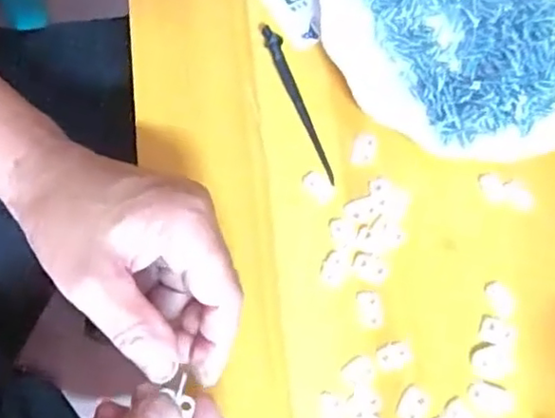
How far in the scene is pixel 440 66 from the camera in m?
0.398

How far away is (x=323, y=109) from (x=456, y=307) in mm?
138

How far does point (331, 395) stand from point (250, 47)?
0.208 m

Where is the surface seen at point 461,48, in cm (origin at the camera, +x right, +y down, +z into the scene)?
(11.5, -10.2, 40.5)

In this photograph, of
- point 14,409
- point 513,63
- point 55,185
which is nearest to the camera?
point 55,185

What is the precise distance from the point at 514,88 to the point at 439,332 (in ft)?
0.504

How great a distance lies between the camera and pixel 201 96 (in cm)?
37.7

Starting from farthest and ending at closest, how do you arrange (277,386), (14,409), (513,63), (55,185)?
(14,409) → (513,63) → (277,386) → (55,185)

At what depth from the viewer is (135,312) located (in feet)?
0.900

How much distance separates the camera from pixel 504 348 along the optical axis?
0.376 meters

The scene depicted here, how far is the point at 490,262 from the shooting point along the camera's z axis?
387 millimetres

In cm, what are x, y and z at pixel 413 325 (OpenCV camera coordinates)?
(7.5, 6.5, 37.0)

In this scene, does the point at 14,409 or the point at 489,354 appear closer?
the point at 489,354

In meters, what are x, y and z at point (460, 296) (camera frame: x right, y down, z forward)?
(0.104, 0.050, 0.381)

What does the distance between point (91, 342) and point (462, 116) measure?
20.50 inches

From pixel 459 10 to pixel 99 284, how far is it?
0.944ft

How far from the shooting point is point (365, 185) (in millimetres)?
378

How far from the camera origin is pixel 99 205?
27.1cm

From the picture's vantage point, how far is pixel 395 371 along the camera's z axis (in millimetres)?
363

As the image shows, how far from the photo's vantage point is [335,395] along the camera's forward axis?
35.6 centimetres

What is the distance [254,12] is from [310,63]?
48 millimetres

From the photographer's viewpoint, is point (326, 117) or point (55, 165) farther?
point (326, 117)
